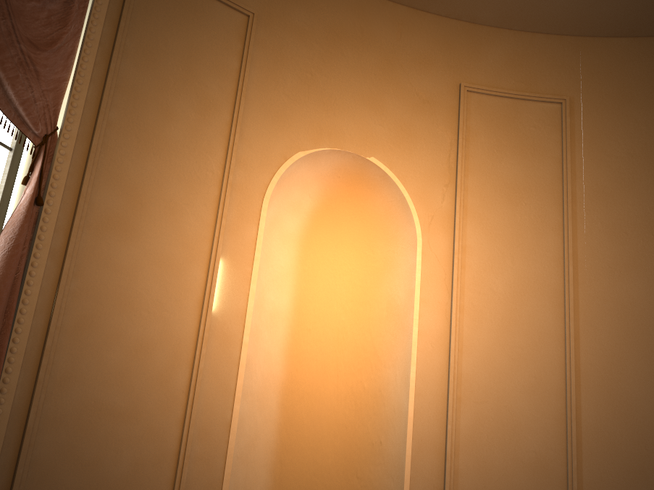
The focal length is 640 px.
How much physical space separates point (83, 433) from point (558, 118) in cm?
324

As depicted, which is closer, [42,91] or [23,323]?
[23,323]

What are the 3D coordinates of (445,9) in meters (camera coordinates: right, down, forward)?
(0.76, -1.51, 4.16)

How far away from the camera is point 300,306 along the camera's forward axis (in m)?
3.81

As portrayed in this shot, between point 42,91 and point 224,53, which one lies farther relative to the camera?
point 224,53

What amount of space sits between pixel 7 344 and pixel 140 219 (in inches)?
31.0

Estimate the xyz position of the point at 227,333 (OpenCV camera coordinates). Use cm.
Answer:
(-48, 43, 311)

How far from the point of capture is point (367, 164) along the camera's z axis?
3785 mm

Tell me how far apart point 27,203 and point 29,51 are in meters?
0.66

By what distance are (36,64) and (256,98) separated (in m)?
1.12

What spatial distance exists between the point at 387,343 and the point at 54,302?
1804 millimetres

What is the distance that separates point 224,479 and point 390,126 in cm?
219

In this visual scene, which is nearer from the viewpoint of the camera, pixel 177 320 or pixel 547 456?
pixel 177 320

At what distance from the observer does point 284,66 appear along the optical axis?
3676 mm

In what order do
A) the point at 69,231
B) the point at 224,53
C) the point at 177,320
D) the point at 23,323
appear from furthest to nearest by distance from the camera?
the point at 224,53 > the point at 177,320 > the point at 69,231 > the point at 23,323

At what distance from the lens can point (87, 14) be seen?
3102 mm

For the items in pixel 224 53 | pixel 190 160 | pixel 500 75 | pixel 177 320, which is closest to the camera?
pixel 177 320

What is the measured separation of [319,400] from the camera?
3.68 m

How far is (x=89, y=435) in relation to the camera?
2643 mm

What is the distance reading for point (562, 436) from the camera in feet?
11.1

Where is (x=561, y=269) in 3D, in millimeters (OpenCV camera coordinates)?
(1373, 144, 3708)

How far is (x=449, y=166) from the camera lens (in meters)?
3.87

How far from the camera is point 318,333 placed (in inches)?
150
